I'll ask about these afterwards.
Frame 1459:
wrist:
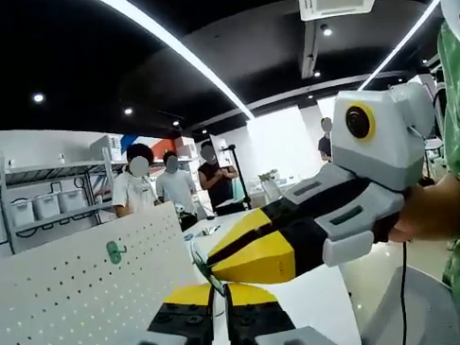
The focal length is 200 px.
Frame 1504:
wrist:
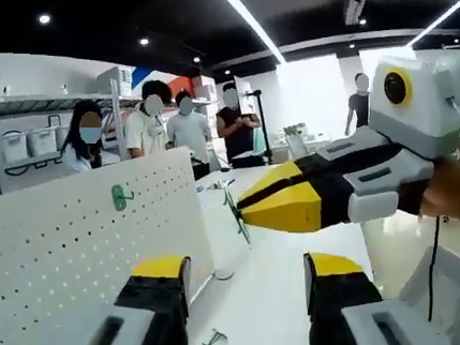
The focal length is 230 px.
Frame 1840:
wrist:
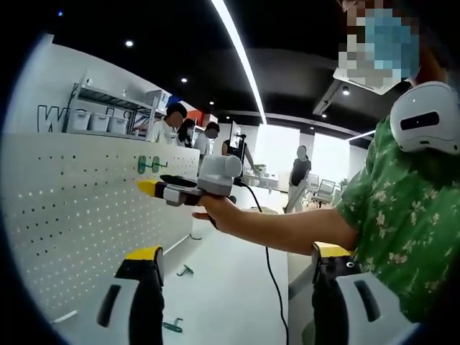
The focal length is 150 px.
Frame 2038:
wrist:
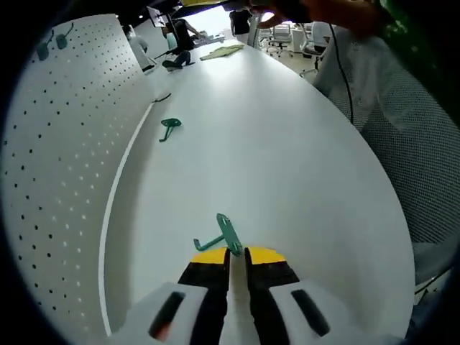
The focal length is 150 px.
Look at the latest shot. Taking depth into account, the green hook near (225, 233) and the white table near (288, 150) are 12.4 centimetres apart.
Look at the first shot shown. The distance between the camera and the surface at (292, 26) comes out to 233.6 centimetres.
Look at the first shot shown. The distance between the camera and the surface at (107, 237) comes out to 30.2 centimetres.
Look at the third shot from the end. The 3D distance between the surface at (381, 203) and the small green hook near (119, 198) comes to 36.5 centimetres.
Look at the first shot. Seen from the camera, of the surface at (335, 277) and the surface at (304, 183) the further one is the surface at (335, 277).
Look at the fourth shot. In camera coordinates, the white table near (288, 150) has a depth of 18.2 centimetres.
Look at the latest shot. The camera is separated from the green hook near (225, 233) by 13.8 centimetres.
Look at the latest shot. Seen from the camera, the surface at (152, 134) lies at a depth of 27.6 centimetres.
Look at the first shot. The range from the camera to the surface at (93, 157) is 256.9 centimetres.
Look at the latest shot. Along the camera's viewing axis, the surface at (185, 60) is 64.0 centimetres out.
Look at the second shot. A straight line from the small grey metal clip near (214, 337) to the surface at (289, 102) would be 537.4 centimetres long.
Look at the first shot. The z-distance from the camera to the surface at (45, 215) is 134.8 centimetres.
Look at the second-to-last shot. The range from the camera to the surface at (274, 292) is 34.2 centimetres.
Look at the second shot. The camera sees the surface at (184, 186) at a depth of 53.1 centimetres.
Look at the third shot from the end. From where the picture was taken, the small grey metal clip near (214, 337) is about 36.9 centimetres away.
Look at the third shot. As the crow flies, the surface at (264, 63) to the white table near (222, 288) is 323.2 centimetres.
